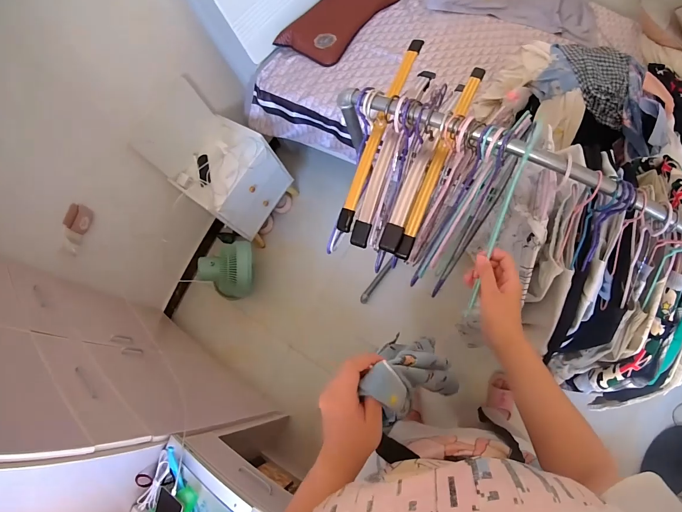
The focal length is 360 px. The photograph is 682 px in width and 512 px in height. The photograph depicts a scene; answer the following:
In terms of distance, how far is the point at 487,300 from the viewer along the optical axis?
411mm

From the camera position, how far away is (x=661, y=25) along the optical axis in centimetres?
66.6

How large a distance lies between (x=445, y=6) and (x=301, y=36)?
1.740 ft

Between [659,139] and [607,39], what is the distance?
603 millimetres

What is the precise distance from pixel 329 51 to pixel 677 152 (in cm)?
115.3

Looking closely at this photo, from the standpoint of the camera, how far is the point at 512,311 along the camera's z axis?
0.396 m

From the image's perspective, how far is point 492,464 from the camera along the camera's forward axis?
26.4 cm

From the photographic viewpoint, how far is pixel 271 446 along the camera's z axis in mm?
1240

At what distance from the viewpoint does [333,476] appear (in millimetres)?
334

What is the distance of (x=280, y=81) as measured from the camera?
1137mm

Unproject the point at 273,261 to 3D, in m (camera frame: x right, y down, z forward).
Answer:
(-0.287, 0.021, 1.519)

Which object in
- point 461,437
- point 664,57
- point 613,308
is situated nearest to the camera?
point 461,437

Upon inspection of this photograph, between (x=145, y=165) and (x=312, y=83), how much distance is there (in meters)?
0.623

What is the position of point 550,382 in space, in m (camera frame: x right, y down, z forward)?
(0.241, 0.152, 0.355)

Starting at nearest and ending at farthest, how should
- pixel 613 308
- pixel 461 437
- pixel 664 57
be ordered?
pixel 461 437
pixel 613 308
pixel 664 57

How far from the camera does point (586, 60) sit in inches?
27.64

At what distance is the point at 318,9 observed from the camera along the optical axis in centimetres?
113.0

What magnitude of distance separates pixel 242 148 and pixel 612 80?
1.185 m

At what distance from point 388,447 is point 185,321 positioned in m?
1.304

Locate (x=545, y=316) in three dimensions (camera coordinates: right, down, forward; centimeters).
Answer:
(33.6, 10.1, 52.6)

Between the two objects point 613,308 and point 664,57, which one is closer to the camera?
point 613,308
